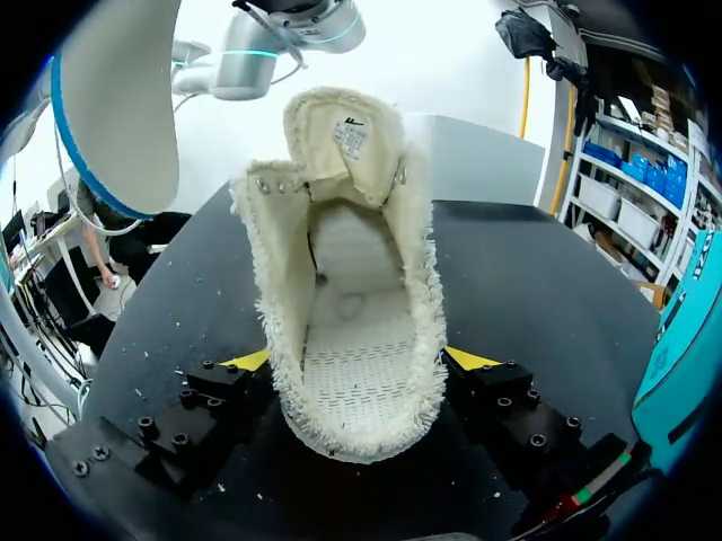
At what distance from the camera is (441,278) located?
194 mm

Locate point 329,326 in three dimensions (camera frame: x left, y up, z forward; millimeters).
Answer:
(19, -33, 132)

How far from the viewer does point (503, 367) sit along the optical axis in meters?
0.074

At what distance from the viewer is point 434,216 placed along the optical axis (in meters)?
0.311

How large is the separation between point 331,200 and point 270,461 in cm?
17.6

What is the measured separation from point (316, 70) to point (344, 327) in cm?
154.0

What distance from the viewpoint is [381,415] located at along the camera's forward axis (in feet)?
0.287

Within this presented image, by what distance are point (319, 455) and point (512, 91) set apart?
2246 mm

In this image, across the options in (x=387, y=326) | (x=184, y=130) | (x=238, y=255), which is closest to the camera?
(x=387, y=326)

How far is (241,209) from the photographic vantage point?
0.102 meters

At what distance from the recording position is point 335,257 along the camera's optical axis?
169 mm

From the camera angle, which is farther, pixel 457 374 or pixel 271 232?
pixel 271 232

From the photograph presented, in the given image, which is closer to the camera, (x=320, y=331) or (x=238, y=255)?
(x=320, y=331)

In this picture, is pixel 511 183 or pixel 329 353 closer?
pixel 329 353

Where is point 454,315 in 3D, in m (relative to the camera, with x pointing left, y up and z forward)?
(-0.065, -0.033, 0.159)

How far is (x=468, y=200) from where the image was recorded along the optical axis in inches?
15.16

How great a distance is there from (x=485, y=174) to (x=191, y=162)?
1695 millimetres

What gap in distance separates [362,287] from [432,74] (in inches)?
67.00

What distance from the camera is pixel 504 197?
39.9cm

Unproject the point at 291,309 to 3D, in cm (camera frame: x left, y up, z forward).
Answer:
(3.5, -2.0, 11.2)

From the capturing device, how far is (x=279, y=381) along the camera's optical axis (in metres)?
0.070

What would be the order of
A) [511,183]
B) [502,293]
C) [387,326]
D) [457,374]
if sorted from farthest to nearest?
1. [511,183]
2. [502,293]
3. [387,326]
4. [457,374]

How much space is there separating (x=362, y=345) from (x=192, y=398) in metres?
0.086
